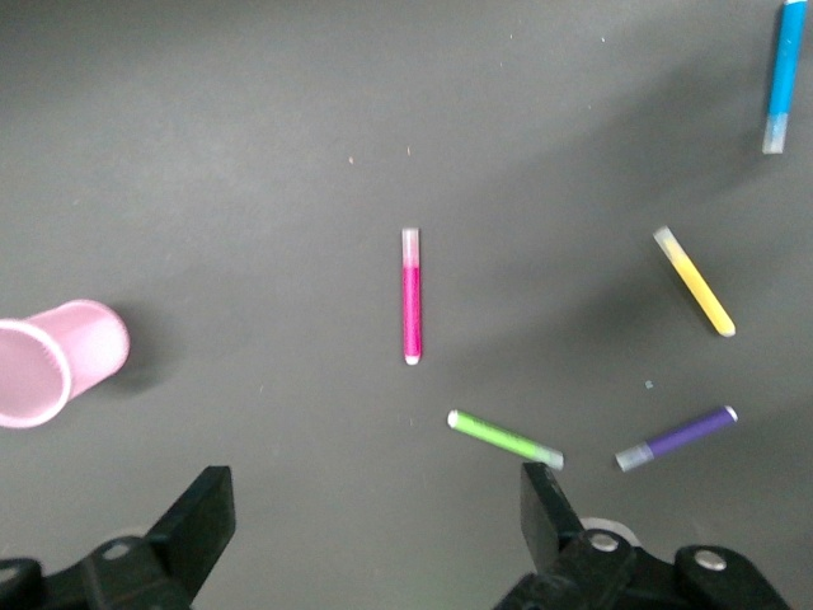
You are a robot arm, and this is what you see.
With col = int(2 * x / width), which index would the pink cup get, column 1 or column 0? Column 0.
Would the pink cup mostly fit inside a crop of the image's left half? Yes.
